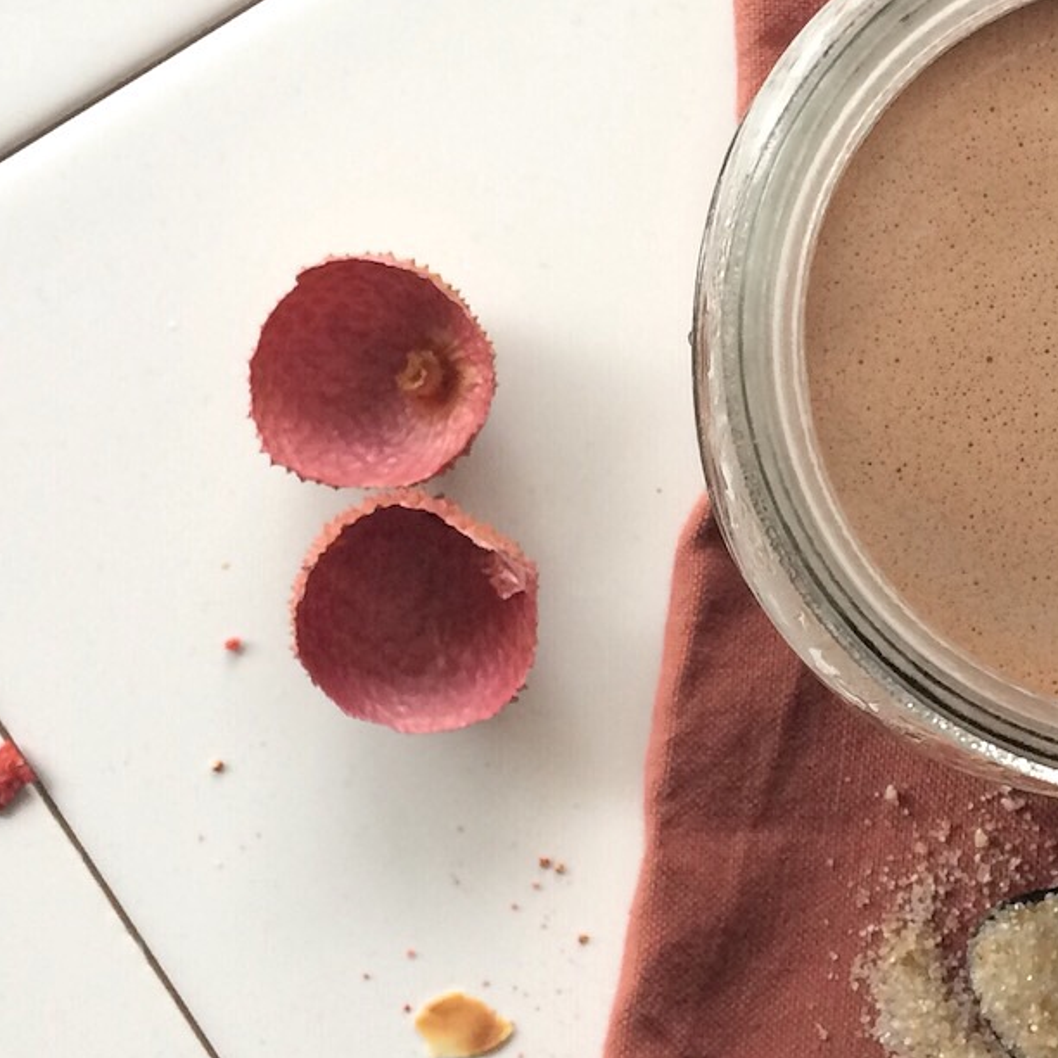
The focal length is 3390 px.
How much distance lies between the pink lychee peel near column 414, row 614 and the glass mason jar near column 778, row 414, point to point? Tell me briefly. Straight line: 8.2 cm.
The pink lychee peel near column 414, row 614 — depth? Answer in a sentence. Its depth is about 42.8 cm.
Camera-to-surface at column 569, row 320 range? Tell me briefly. Close to 42.6 cm.
